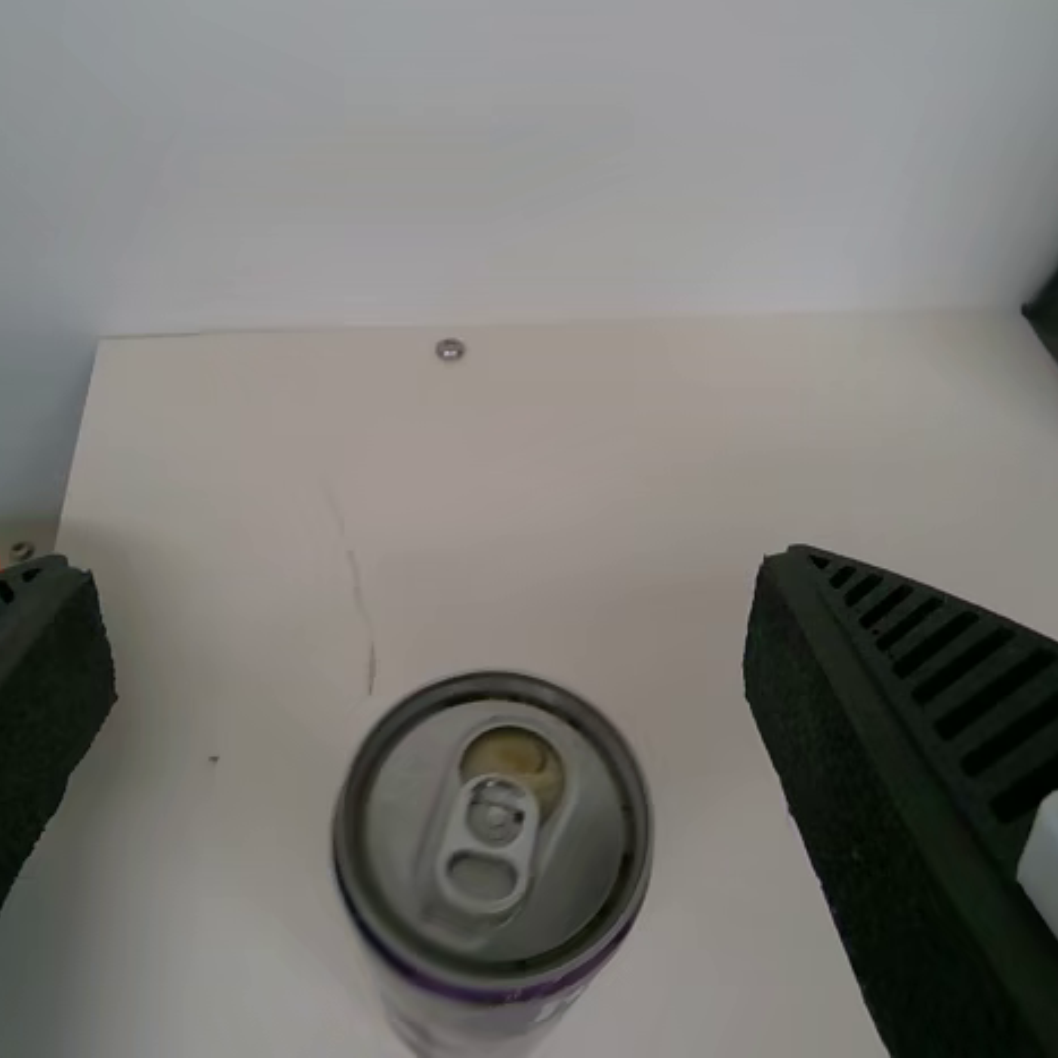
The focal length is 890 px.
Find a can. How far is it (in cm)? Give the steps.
Pixel: (492, 818)
Endpoints: (336, 865), (649, 865)
Size in pixels = 649 − 336 = 313 px
Real size ≈ 5.6 cm
Depth = focal length × real size ÷ size in pixels = 890 × 5.6 ÷ 313 = 15.9 cm
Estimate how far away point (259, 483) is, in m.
0.378
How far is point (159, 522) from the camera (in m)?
0.364
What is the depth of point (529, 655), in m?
0.338
